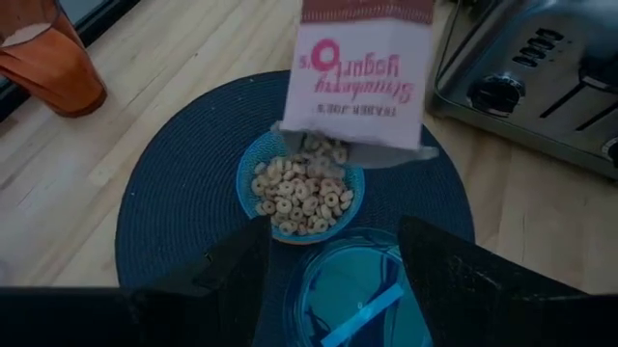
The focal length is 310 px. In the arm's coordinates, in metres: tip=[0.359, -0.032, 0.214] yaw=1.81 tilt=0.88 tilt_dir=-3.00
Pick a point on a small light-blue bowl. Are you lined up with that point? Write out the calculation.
Small light-blue bowl: at (266, 147)
Where the gripper would land, going straight down: (296, 310)
Gap right in the image ~ -0.037 m
Gap up in the image ~ 0.146 m
Image right, in the arm's axes = (cos(yaw), sin(yaw)) = (cos(1.81), sin(1.81)) = (-0.237, 0.972)
Image up, in the arm's axes = (-sin(yaw), cos(yaw)) = (-0.972, -0.237)
Move = gap right * image right + gap up * image up = -0.037 * (-0.237, 0.972) + 0.146 * (-0.972, -0.237) = (-0.133, -0.071) m
Goal = tip + move = (0.359, -0.032) + (-0.133, -0.071) = (0.226, -0.103) m
Distance to move = sqrt((-0.133)**2 + (-0.071)**2) = 0.151 m
Lined up (within 0.02 m)? 0.151 >= 0.02, so no
